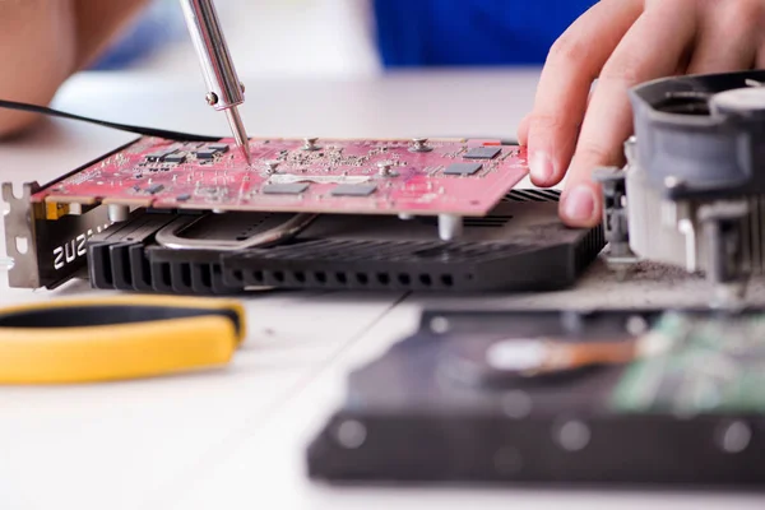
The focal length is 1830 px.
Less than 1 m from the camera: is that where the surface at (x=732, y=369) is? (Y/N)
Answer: Y.
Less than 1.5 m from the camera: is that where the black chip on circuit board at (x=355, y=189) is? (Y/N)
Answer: Y.
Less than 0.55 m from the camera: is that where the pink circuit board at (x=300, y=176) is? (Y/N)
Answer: N.
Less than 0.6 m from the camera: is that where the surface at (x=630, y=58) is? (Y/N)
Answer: N.
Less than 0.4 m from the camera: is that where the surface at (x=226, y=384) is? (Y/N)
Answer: N.
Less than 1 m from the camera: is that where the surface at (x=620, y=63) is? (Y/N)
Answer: Y.
